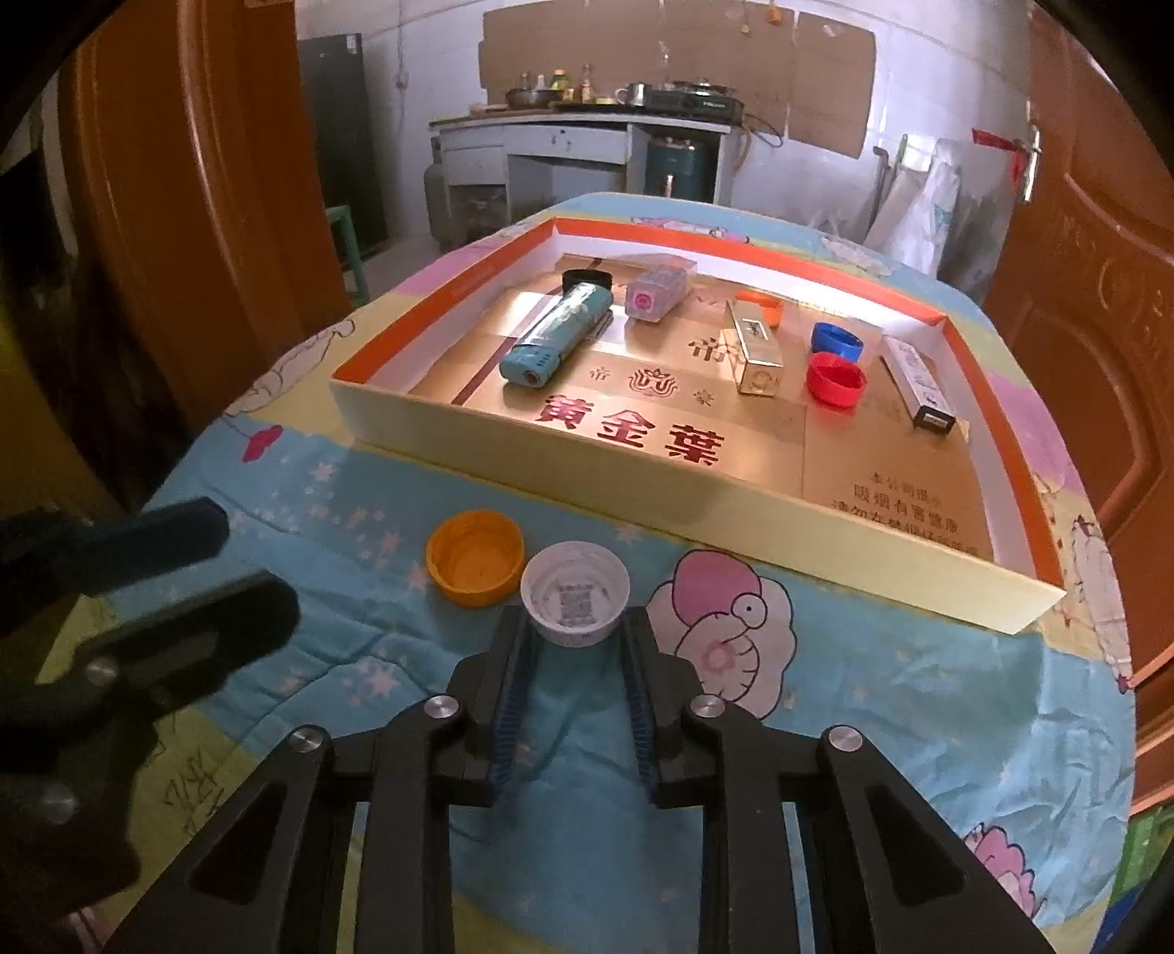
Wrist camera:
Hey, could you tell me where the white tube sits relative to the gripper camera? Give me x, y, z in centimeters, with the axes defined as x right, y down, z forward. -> (17.9, -6.0, 18.2)
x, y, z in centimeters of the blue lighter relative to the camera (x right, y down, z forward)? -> (-1.1, -7.6, 20.0)
